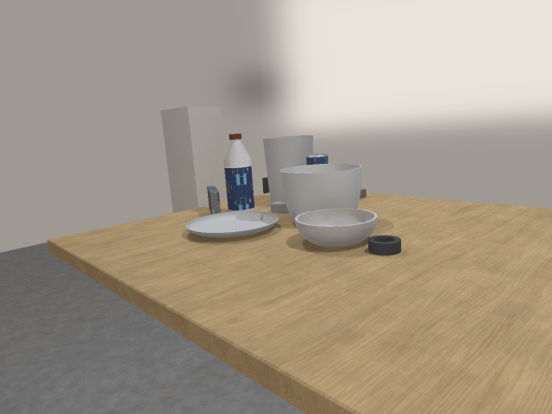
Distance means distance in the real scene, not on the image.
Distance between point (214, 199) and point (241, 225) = 15.3 centimeters
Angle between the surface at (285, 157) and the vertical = 3 deg
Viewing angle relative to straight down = 79 deg
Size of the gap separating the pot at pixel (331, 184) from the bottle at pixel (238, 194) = 10.6 centimeters
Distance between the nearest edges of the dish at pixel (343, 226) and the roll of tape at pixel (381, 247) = 1.1 centimeters
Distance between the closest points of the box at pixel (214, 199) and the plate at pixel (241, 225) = 5.6 centimeters
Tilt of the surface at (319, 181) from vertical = 3 deg
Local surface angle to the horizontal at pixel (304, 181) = 88 deg
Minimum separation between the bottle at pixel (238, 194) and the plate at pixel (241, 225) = 3.5 centimeters
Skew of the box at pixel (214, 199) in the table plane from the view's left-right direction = 77 deg
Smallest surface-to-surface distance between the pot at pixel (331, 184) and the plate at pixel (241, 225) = 2.6 centimeters
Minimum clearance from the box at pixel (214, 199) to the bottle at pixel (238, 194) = 1.9 centimeters
